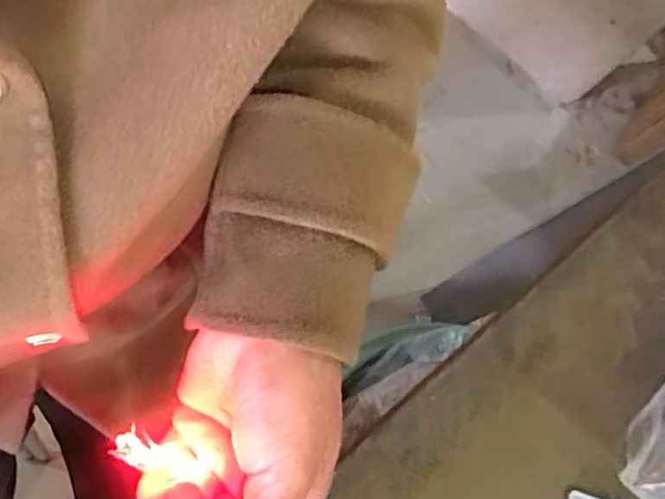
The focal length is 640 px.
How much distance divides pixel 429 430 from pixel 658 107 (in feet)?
3.606

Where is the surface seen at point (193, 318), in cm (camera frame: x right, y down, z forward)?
(-6.2, 3.0, 27.1)

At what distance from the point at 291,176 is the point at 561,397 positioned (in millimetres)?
202

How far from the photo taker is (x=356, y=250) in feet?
0.884

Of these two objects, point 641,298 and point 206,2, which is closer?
point 206,2

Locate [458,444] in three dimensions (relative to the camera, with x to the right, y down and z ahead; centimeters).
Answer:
(5.9, 10.0, 34.5)

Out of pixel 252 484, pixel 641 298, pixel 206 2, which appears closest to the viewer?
pixel 206 2

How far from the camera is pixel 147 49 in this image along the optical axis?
193 mm

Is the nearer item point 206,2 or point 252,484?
point 206,2

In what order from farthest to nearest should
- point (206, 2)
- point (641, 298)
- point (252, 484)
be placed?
point (641, 298)
point (252, 484)
point (206, 2)

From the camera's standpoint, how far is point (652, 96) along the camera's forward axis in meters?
1.331

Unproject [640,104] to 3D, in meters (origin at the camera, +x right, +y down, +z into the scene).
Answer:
(0.532, -0.257, 1.351)

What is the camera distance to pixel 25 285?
202 mm

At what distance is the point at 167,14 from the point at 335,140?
10.0cm

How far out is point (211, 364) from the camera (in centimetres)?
27.0

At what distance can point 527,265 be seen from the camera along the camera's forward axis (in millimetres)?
893

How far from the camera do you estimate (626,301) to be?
0.406m

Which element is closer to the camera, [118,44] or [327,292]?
[118,44]

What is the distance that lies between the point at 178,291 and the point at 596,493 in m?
0.245

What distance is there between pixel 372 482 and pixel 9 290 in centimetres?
20.9

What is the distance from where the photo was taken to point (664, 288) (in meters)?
0.412

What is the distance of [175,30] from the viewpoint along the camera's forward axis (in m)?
0.191

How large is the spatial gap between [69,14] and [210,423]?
0.604 feet
